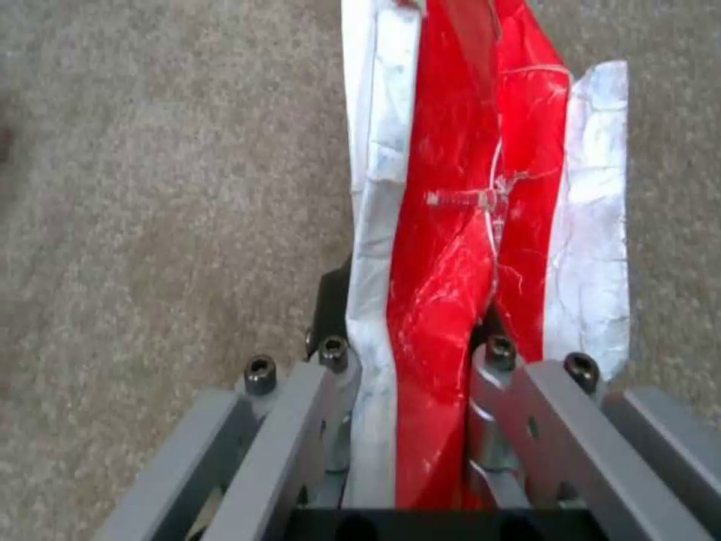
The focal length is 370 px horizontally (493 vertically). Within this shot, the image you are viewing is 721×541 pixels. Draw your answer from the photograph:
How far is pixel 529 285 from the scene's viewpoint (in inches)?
4.67

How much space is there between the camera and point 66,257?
0.508ft

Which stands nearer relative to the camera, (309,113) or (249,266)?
(249,266)

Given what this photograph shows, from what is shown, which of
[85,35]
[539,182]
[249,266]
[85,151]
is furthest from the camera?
[85,35]

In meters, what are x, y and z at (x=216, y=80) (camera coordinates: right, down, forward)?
(-0.076, -0.076, 0.190)

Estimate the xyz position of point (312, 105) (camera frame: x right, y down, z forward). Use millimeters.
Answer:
(-24, -62, 181)

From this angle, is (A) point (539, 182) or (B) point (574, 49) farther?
(B) point (574, 49)

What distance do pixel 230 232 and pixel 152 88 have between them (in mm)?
88

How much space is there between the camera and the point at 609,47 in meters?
0.18

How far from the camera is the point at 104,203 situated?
0.17m

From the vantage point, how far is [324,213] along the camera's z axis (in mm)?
158

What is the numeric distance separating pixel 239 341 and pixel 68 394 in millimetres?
63

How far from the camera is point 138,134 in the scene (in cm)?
17.9

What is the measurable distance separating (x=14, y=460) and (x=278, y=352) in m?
0.09

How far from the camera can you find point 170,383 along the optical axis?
0.13m

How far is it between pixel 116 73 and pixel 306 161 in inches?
4.71

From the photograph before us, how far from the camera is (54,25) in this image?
215mm

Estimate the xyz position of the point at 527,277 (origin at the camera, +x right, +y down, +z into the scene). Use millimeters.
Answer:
(55, 1, 119)

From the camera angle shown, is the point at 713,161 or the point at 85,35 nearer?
the point at 713,161

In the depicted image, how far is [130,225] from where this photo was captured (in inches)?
6.28

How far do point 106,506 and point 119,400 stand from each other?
0.086 ft

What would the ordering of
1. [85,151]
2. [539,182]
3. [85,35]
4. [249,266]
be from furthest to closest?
[85,35] > [85,151] > [249,266] > [539,182]

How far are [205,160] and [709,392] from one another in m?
0.21
